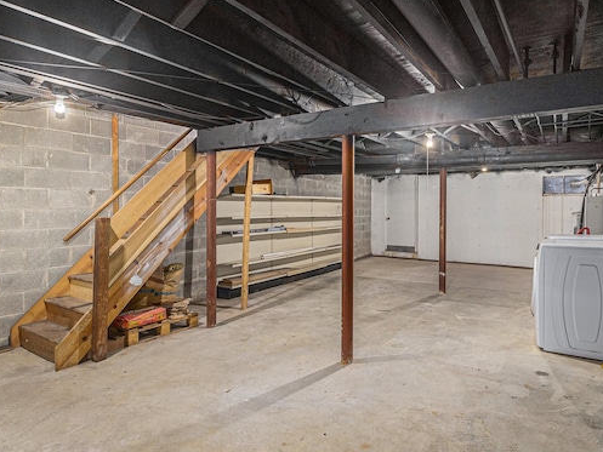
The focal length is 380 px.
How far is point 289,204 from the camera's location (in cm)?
654

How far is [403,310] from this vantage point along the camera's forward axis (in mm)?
4606

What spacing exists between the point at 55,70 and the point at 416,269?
258 inches

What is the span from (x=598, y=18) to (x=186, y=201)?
3689 mm

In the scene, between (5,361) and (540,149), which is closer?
(5,361)

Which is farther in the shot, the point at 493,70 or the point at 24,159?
the point at 24,159

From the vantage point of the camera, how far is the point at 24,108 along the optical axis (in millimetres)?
3615

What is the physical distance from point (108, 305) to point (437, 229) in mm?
7124

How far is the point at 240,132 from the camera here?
12.4ft

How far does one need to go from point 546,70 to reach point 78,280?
175 inches

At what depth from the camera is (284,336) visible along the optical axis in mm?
3771

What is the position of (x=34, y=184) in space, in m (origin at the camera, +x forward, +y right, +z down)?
(3.72, -2.41, -0.37)

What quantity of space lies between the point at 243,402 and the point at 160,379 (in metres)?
0.74

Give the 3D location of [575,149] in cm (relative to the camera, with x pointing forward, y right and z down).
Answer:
(451, 343, -95)

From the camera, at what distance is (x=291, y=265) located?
6666 millimetres

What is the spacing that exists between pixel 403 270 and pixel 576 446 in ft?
18.3

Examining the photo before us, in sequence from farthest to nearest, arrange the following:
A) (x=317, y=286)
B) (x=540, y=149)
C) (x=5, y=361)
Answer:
1. (x=317, y=286)
2. (x=540, y=149)
3. (x=5, y=361)

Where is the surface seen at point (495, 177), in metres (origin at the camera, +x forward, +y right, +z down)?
(7.99, 4.23, -1.05)

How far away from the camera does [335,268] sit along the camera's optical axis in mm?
7746

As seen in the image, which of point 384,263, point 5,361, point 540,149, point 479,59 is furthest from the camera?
point 384,263

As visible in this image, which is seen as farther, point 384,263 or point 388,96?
point 384,263

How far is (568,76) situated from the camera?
6.95 ft

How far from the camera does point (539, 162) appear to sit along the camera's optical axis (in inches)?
196
